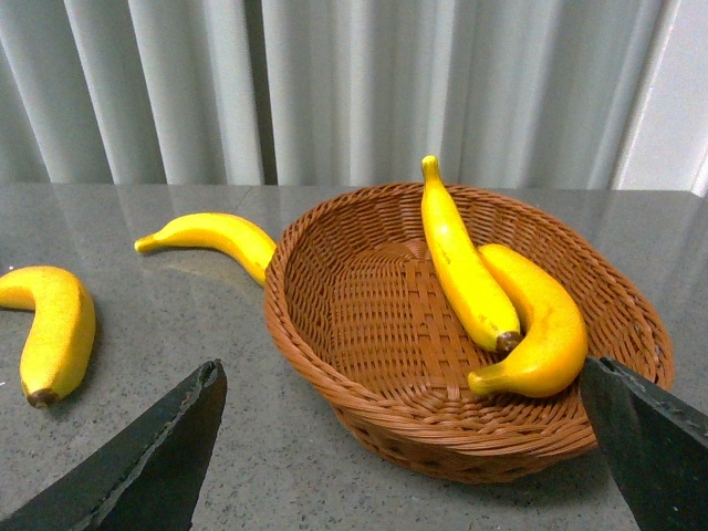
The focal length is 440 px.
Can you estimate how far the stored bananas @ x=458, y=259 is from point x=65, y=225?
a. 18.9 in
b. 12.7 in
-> a
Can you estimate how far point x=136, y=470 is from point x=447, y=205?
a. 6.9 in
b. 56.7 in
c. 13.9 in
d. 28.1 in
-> c
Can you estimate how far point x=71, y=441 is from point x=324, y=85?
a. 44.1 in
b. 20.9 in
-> b
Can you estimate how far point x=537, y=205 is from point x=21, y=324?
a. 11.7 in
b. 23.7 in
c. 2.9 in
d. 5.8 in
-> b
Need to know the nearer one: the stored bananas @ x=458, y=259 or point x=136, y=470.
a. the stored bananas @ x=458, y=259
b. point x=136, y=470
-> b
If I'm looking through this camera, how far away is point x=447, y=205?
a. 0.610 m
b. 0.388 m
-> b
